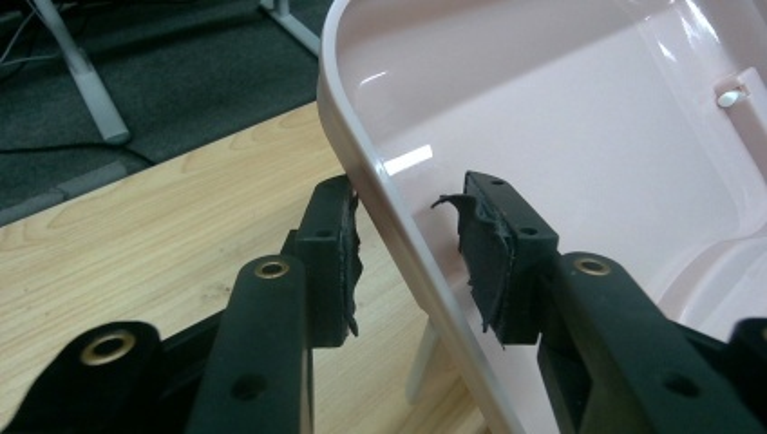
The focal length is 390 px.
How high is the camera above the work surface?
24.1 cm
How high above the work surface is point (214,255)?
0.0 cm
